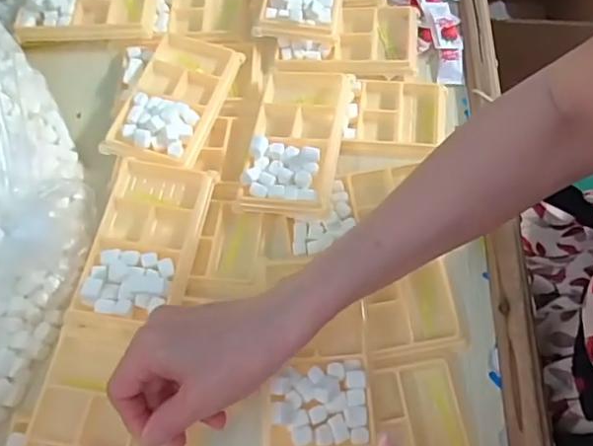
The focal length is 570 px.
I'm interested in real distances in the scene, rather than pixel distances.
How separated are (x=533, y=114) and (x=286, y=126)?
22.4 cm

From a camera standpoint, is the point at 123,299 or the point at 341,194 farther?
the point at 341,194

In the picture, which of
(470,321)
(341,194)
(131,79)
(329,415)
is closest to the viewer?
(329,415)

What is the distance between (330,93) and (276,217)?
122 millimetres

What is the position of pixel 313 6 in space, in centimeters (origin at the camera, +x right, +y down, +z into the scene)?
(1.6, -20.1, 51.3)

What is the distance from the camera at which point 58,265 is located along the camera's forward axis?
0.436m

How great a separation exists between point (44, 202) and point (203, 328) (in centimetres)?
18.3

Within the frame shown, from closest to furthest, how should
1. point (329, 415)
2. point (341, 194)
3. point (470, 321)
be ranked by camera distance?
point (329, 415) → point (470, 321) → point (341, 194)

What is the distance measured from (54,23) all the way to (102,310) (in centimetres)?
30.1

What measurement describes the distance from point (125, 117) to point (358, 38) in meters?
0.223

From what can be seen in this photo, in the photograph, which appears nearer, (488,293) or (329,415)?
(329,415)

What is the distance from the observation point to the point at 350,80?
48.2cm

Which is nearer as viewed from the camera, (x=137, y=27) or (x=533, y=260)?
(x=533, y=260)

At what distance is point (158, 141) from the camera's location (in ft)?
1.548

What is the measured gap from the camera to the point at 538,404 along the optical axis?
0.376 meters

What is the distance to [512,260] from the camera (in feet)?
1.379

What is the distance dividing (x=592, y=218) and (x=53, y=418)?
0.445 meters

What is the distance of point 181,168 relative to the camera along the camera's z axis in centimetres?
46.5

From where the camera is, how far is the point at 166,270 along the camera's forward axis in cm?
42.7

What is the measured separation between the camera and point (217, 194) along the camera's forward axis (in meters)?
0.472

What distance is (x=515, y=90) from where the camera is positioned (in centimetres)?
35.3

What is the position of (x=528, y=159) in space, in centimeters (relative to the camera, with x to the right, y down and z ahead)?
(14.0, -3.9, 33.4)

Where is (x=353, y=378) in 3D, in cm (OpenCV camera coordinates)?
(3.8, 10.0, 37.3)
